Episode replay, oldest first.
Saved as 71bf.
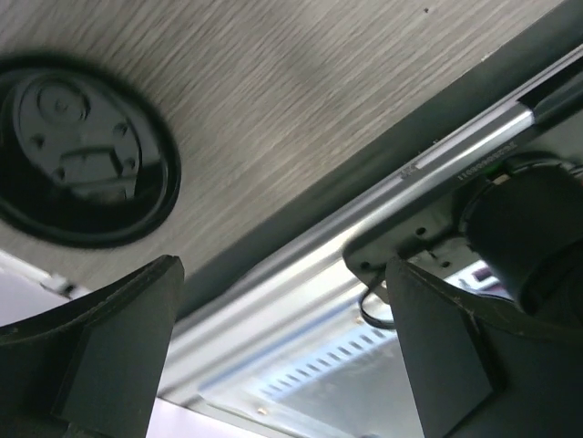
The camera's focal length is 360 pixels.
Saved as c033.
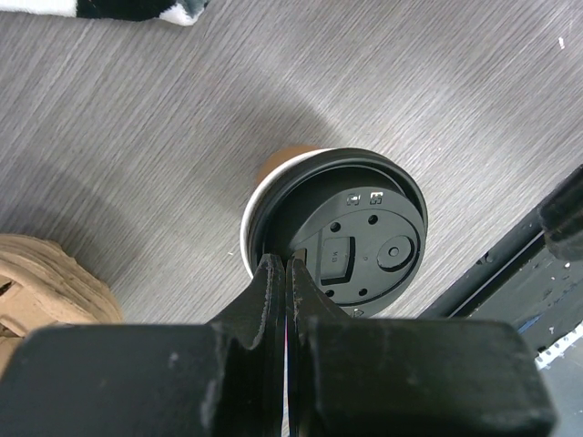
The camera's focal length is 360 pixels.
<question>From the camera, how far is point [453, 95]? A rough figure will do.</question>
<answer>The depth is 26cm.</answer>
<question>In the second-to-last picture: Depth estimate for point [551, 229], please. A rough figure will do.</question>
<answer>Estimated at 16cm.</answer>
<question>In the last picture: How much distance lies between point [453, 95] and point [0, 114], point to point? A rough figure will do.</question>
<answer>That's roughly 30cm.</answer>
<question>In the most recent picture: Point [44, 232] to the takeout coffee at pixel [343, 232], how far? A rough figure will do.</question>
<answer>roughly 21cm</answer>
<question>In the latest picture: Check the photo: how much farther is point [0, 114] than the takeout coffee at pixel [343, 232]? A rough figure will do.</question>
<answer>Depth difference is 6cm.</answer>
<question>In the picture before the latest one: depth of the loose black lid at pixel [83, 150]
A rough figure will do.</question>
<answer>About 16cm.</answer>
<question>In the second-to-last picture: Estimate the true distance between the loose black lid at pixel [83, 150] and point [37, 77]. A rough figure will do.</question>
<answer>Straight line: 3cm.</answer>
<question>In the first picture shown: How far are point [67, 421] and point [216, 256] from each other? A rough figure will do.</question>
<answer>Around 15cm, point to point.</answer>
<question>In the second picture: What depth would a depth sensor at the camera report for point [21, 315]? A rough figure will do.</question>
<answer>It's about 23cm away.</answer>
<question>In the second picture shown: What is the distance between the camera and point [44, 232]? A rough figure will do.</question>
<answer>24cm or so.</answer>
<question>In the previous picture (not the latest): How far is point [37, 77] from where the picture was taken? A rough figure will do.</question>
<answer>It's 14cm away.</answer>
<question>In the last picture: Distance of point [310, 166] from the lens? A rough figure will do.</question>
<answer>15cm or so.</answer>
